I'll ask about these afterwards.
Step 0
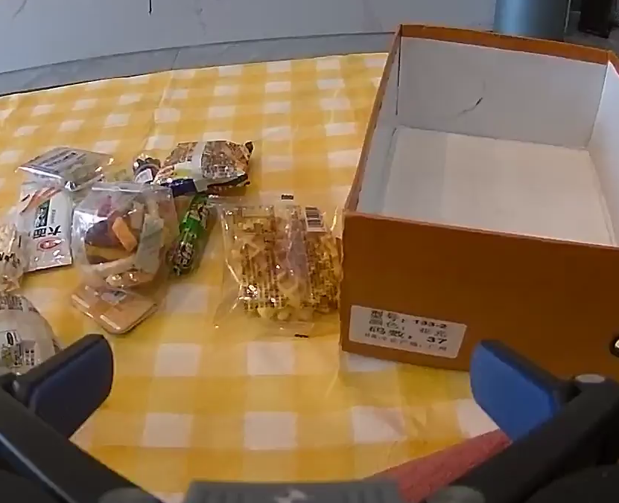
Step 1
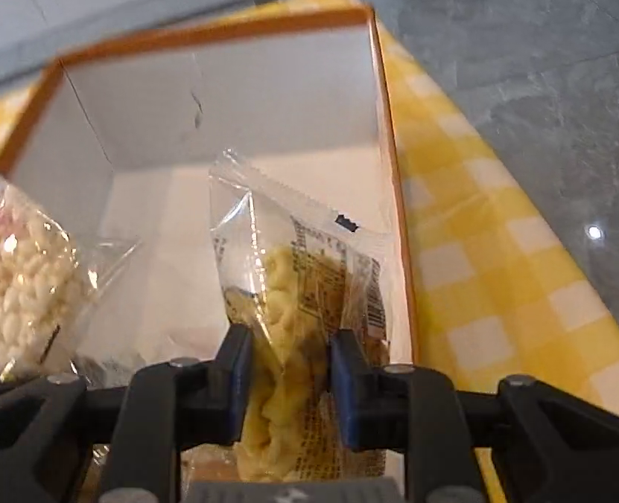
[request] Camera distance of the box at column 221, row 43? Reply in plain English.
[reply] The camera is 13.1 in from the box at column 221, row 43.
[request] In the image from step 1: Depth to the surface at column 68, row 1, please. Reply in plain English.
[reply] 57.6 in or so.
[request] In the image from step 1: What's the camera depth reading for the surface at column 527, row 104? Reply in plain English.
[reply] Estimated at 40.2 in.
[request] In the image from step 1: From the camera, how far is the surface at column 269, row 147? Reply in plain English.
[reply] Approximately 15.7 in.
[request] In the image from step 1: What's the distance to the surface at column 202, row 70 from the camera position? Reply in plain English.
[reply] I'd estimate 13.6 in.
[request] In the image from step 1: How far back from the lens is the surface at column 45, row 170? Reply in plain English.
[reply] The camera is 12.5 in from the surface at column 45, row 170.
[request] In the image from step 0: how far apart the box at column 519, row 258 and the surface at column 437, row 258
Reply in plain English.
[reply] The distance is about 1.7 in.
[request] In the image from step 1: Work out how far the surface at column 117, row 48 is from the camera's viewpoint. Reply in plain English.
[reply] Around 13.1 in.
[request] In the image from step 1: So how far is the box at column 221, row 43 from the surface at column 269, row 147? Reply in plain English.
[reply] 3.6 in
